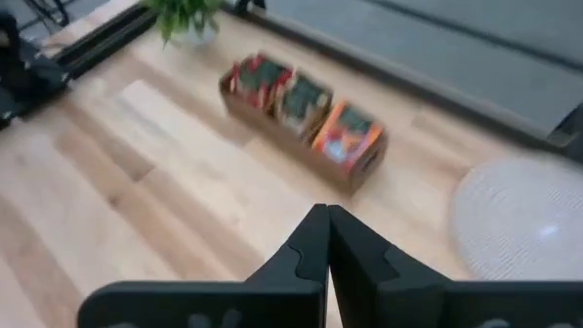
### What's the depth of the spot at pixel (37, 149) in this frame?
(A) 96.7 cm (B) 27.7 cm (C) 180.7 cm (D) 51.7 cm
(D) 51.7 cm

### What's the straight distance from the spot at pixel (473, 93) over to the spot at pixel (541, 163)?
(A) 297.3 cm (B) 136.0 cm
(B) 136.0 cm

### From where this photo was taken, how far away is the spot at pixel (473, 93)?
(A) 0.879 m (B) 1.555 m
(B) 1.555 m

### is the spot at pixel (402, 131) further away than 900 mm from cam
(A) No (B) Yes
(A) No

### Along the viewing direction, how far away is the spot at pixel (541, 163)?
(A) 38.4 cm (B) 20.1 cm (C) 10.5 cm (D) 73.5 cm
(A) 38.4 cm

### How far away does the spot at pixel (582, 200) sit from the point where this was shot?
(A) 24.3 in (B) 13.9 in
(B) 13.9 in

